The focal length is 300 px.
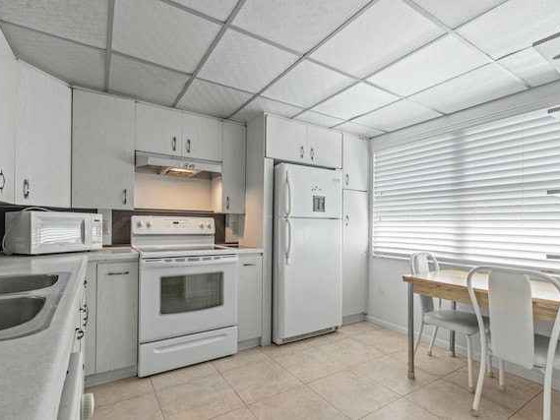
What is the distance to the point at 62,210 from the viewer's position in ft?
9.10

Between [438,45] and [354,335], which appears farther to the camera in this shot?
[354,335]

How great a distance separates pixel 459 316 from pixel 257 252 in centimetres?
186

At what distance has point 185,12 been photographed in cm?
167

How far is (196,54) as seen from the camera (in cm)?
208

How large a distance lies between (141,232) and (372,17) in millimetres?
2663

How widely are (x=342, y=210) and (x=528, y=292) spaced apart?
6.83ft

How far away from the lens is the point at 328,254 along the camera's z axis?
11.1 ft

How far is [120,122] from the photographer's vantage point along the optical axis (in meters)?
2.79

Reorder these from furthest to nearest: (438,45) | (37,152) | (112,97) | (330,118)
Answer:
(330,118)
(112,97)
(37,152)
(438,45)

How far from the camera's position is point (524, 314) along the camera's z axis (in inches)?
69.2

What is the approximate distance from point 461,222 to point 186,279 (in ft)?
8.77

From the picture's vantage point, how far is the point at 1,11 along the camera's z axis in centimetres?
165

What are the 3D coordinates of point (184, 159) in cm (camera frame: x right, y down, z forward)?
(-96, -51, 310)

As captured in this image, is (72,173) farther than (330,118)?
No

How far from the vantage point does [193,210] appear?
341 centimetres

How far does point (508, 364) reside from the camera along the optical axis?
2565mm

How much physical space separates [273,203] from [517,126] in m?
2.33

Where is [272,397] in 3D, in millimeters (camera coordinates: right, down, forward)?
(-54, 1335, 2158)

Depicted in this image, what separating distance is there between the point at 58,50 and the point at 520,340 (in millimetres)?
3437

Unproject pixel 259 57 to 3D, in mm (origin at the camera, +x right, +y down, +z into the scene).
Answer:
(-141, -1055, 2104)

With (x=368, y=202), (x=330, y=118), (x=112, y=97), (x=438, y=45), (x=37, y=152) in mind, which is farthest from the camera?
(x=368, y=202)

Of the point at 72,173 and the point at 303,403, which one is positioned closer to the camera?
the point at 303,403
